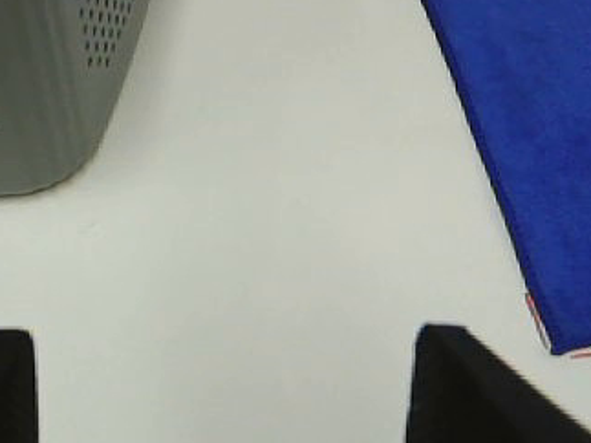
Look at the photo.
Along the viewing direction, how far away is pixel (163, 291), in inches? 16.3in, roughly.
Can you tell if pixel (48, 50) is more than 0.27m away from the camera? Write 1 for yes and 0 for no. 1
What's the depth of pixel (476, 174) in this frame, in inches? I'd estimate 18.1in.
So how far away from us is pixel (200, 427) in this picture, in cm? Its depth is about 37.9cm.
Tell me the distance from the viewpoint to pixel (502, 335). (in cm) Roughly 40.9cm from the viewpoint.
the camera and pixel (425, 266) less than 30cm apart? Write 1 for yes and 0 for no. 0
